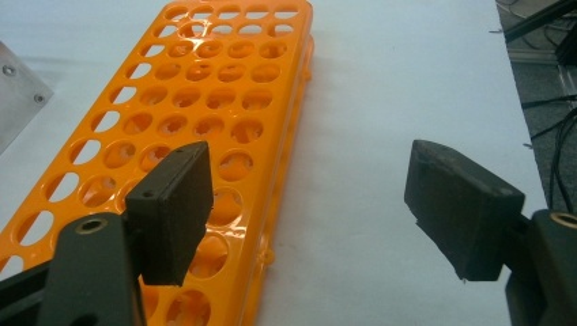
depth reading for the spot at <466, 158>	8.7 cm.
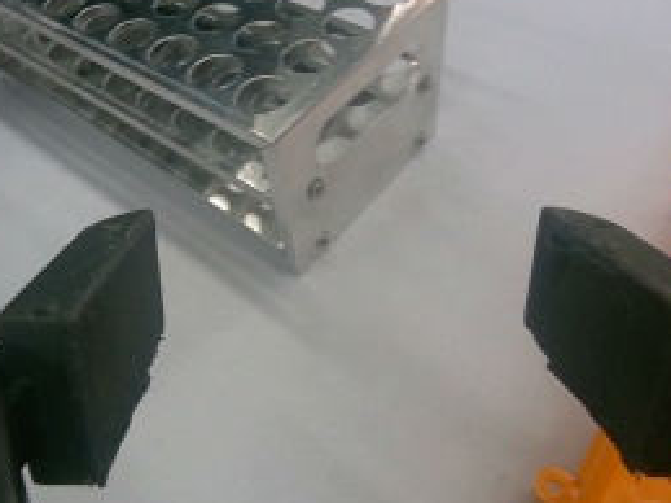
depth reading for the spot at <397, 442>	18.5 cm.
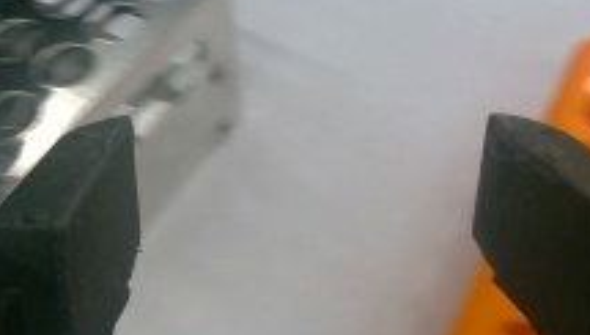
depth reading for the spot at <234, 273>	21.6 cm.
